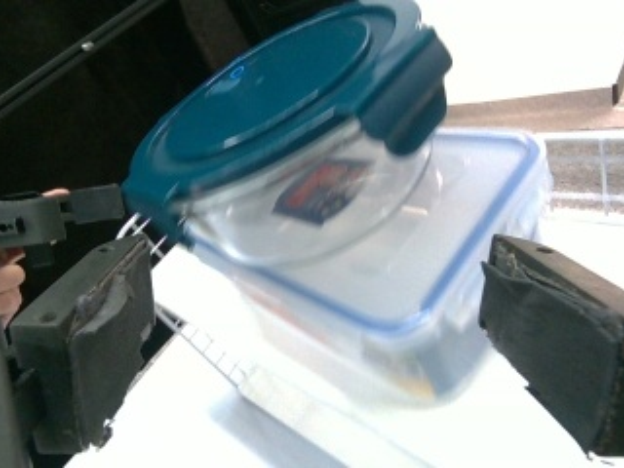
Looking at the spot at pixel <137, 307> and the spot at pixel <585, 41>, the one further back is the spot at pixel <585, 41>.
In this image, the depth of the spot at pixel <59, 418> is roughly 66 mm.
From the spot at pixel <59, 418> to the spot at pixel <137, 307> it is 25 mm.
The spot at pixel <474, 182> sits 203 mm from the camera.
In camera coordinates, the spot at pixel <601, 435> has a depth of 72 mm.
Relative to the camera, the spot at pixel <584, 369> sits at a depth of 74 mm.
The photo places the spot at pixel <112, 94> at a depth of 1169 mm.
